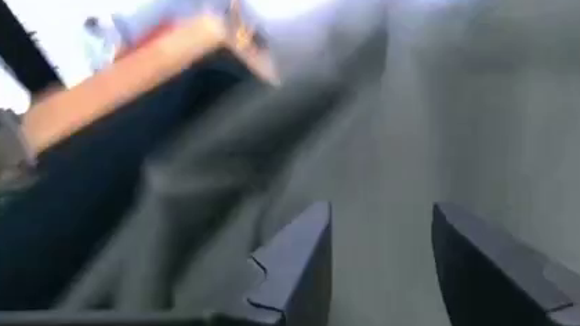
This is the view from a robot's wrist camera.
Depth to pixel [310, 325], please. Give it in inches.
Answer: approximately 3.0 inches
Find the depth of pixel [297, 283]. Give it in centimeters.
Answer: approximately 6.6 centimeters
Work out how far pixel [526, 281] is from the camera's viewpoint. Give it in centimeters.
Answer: approximately 6.3 centimeters
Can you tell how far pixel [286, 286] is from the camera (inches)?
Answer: approximately 2.6 inches
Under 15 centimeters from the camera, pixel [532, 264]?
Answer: yes
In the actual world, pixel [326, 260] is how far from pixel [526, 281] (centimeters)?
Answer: approximately 3.7 centimeters
